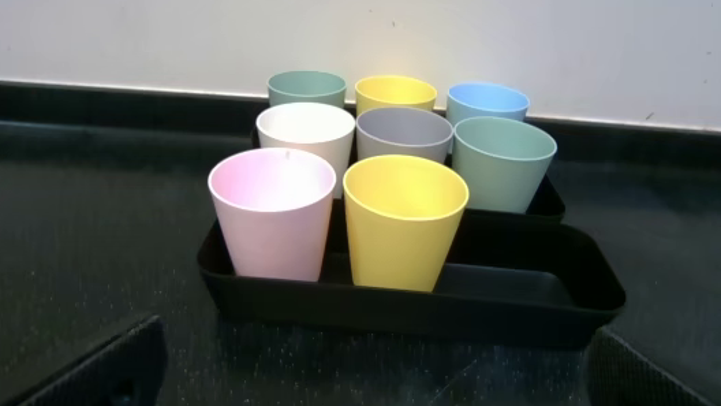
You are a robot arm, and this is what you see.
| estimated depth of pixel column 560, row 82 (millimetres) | 465 |
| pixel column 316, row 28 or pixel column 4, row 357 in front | pixel column 4, row 357 |
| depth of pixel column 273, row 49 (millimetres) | 476 |
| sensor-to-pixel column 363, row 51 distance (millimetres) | 470 |
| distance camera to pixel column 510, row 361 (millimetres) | 276 |
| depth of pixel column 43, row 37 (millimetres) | 486 |
